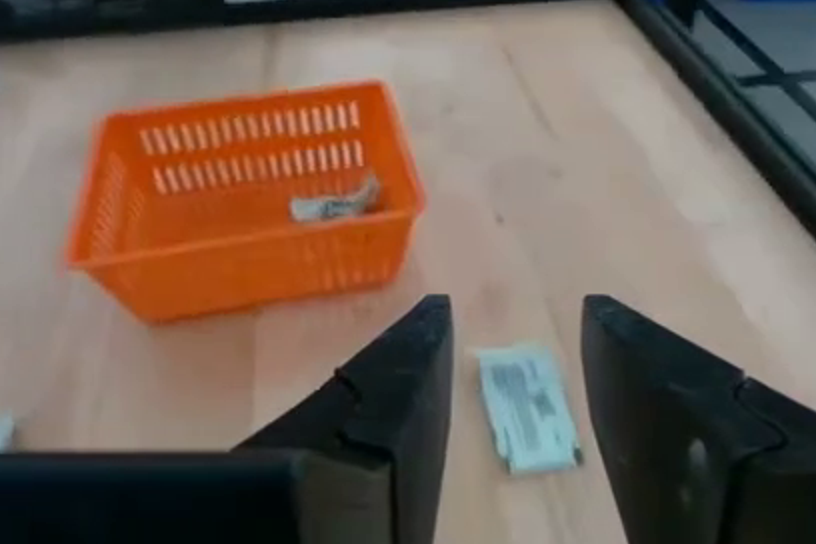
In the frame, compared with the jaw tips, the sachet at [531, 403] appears lower.
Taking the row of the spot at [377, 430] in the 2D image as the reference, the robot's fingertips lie above it.
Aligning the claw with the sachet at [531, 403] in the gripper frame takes 23 millimetres to the right and 120 millimetres down.
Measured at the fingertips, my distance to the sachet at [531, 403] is 183 millimetres.
